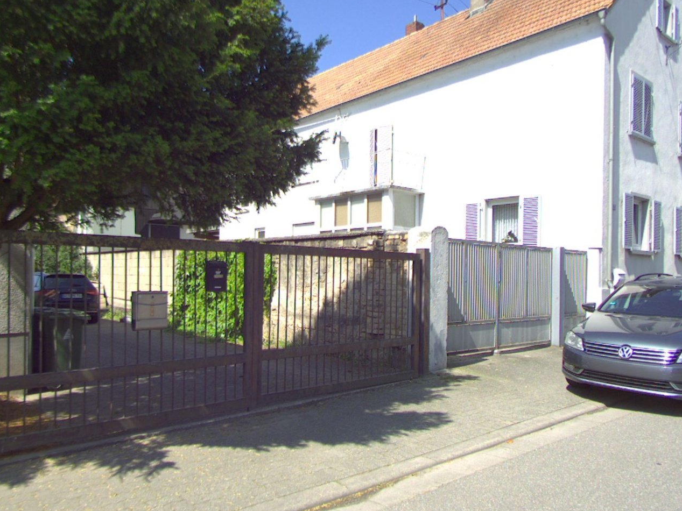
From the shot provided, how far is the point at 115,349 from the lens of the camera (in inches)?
358

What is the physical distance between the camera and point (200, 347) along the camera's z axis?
9.51 m

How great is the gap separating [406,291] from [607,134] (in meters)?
6.81

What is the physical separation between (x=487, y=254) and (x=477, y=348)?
1544 mm

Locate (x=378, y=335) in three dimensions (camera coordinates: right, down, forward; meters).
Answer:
(0.56, 1.20, 8.35)

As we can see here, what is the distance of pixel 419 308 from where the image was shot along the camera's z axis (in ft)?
24.3

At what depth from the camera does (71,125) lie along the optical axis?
341 centimetres

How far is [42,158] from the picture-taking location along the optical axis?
3.35m

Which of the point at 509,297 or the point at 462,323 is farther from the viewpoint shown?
the point at 509,297

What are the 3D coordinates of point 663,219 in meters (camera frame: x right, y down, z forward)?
(7.76, -0.82, 13.91)

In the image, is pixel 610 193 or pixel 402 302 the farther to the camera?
pixel 610 193

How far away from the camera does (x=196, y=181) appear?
175 inches

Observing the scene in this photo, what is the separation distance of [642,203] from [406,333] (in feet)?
29.0

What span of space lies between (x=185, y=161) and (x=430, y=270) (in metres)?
4.32

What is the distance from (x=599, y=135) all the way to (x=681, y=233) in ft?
15.5

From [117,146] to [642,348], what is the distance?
6.06 meters

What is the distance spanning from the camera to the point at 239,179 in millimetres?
5341

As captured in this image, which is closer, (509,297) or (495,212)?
(509,297)

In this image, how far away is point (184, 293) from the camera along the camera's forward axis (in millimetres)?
12522

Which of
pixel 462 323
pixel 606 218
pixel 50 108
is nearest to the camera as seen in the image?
pixel 50 108

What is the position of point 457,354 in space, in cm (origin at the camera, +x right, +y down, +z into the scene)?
(188, 155, 892)

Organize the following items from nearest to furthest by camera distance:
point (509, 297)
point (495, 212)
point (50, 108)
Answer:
point (50, 108) → point (509, 297) → point (495, 212)

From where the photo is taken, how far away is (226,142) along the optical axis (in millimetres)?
4347
